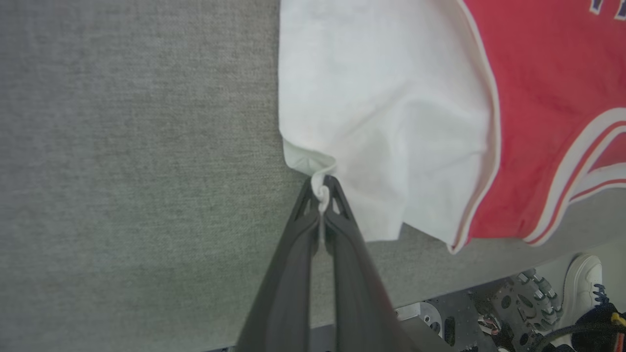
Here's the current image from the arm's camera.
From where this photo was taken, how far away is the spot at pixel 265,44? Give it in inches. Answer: 3.9 in, roughly.
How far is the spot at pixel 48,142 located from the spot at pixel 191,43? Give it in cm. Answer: Estimated: 6.6 cm.
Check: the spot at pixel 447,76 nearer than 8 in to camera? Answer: yes
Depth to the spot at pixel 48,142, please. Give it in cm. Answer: It's roughly 8.5 cm from the lens.
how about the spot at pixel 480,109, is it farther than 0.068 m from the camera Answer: yes
